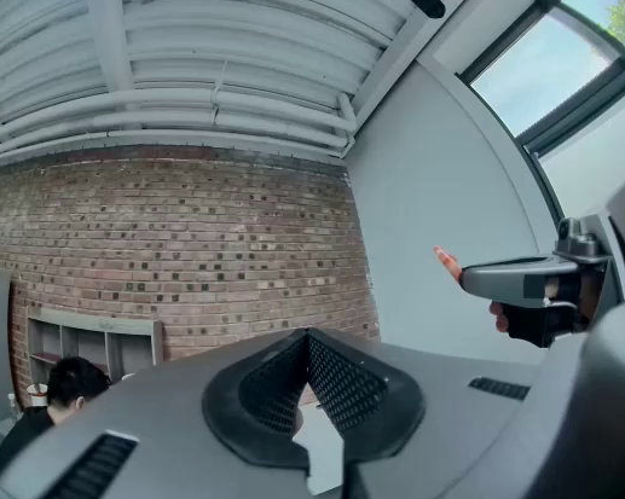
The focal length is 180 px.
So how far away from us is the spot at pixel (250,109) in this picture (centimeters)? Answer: 93.9 cm
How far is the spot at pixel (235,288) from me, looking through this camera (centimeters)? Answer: 95.5 cm
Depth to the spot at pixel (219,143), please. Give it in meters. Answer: 1.148 m
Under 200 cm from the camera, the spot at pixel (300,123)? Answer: yes
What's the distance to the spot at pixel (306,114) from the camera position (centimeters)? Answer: 99.3 cm
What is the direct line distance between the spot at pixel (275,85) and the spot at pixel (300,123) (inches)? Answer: 15.1 in
